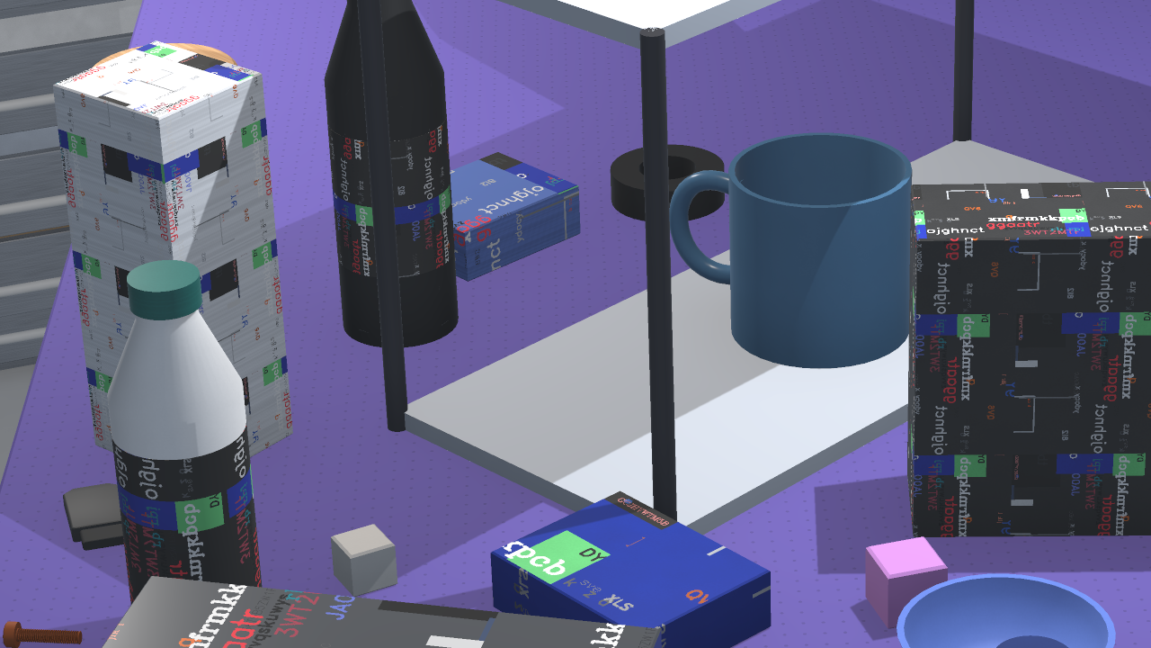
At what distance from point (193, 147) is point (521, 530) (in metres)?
0.230

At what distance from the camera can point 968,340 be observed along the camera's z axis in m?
1.408

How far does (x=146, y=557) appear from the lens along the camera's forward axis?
1.356 meters

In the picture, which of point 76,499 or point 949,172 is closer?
point 76,499

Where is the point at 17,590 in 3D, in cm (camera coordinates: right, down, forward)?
(-25.1, 12.0, 144.3)

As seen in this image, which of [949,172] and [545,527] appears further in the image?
[949,172]

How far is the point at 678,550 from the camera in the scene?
139.6 centimetres

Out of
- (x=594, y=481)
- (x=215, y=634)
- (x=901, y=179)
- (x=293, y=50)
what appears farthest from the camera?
(x=293, y=50)

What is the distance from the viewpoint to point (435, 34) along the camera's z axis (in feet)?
6.642

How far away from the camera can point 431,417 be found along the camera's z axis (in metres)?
1.554

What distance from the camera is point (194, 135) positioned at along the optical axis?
4.770ft

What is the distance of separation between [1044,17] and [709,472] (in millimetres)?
624

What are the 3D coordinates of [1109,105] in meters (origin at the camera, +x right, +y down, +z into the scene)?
(0.314, -0.128, 1.886)

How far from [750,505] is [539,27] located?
618 mm

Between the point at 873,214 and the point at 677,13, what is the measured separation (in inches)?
9.38

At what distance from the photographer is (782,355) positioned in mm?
1587

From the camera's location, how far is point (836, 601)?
1410 mm

